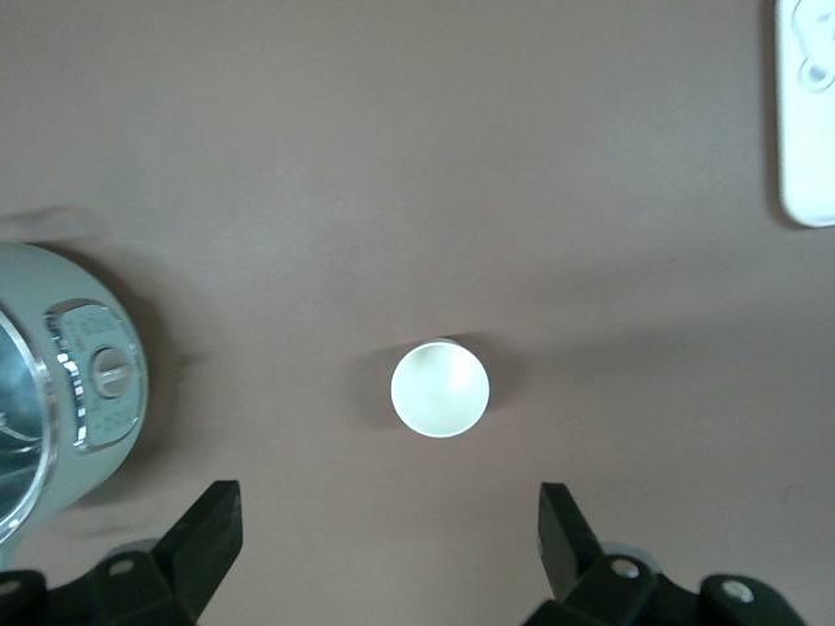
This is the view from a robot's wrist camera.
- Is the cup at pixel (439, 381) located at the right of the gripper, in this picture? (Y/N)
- Y
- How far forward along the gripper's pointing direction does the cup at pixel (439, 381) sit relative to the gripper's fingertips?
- 0.311 m along the approach axis.
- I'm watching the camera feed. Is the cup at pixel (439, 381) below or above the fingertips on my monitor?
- The cup at pixel (439, 381) appears above the fingertips in the image.
